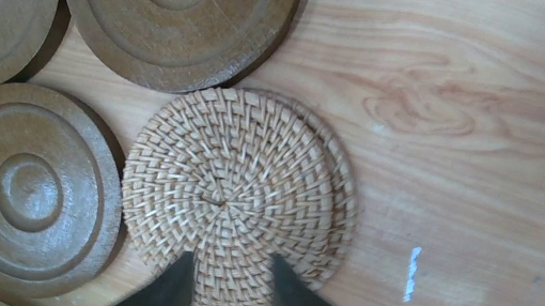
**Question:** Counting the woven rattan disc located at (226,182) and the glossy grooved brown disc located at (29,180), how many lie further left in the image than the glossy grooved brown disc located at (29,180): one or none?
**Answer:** None

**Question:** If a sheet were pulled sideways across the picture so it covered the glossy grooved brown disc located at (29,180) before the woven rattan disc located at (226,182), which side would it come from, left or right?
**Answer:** Left

